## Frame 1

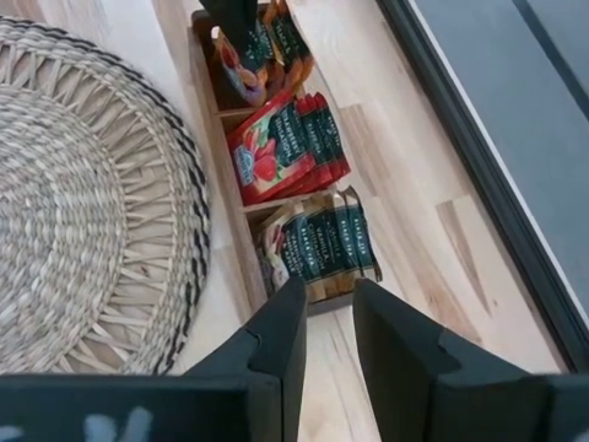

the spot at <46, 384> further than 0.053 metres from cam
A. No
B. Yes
A.
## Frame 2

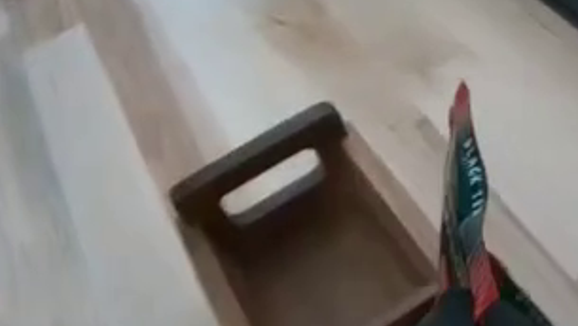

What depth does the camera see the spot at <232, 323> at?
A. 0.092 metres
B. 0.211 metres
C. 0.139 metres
B.
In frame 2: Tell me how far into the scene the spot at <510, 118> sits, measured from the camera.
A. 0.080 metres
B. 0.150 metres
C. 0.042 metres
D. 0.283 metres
D.
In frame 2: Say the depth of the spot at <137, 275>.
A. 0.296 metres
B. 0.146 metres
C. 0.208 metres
A.
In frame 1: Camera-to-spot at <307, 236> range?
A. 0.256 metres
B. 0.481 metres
A.
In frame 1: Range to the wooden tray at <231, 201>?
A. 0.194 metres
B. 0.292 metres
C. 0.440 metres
B.
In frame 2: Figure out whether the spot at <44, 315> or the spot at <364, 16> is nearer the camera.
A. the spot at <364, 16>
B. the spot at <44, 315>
B.
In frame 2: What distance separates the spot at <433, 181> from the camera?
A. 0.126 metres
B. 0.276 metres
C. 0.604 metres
B.
